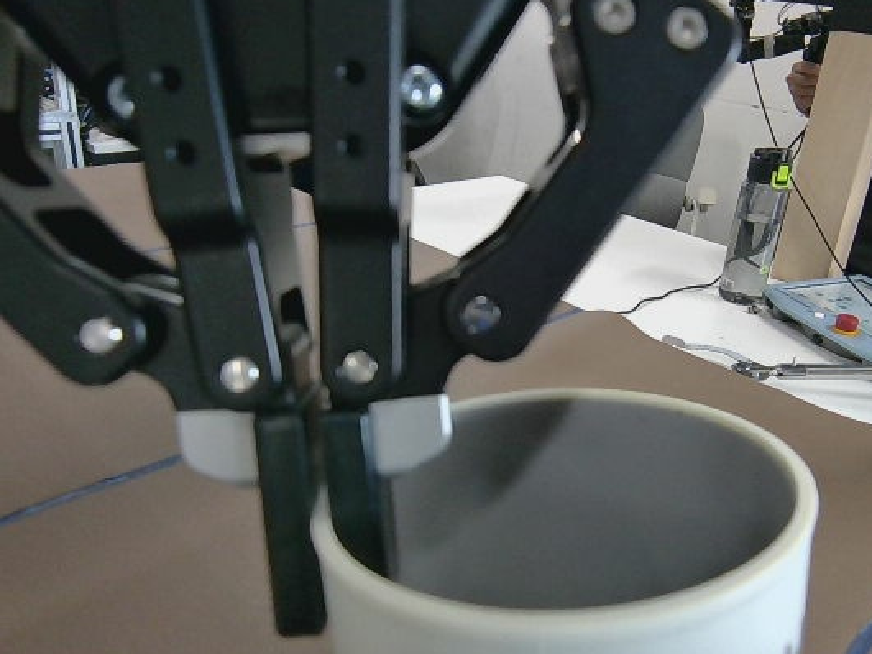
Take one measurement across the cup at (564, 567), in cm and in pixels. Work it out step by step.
Real size ~ 7.2 cm
Endpoints: (322, 567), (808, 567)
Size in the image = 808 - 322 = 486 px
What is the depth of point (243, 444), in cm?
11.8
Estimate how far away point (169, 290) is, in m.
0.119
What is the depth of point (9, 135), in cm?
11.3
